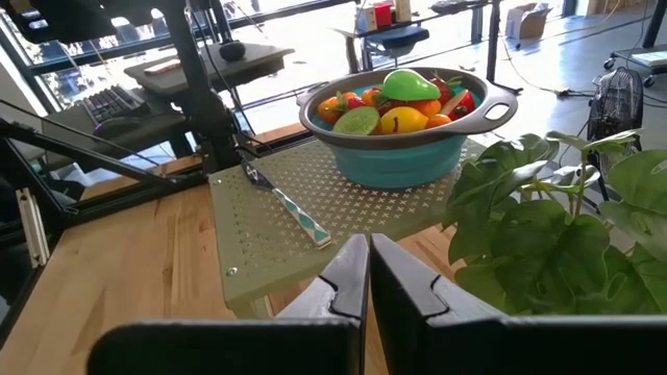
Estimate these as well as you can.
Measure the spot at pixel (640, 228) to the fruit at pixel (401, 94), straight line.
about 9.0 inches

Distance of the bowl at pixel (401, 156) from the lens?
about 11.8 inches

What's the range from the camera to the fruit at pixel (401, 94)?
about 13.8 inches

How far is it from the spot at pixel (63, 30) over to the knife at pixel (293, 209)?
about 9.8 inches

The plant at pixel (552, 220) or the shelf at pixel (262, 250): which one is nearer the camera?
the plant

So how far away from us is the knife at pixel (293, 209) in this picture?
about 13.3 inches

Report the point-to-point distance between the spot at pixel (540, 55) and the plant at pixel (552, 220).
about 165.8 inches

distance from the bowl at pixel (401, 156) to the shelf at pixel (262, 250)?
about 6.0 inches

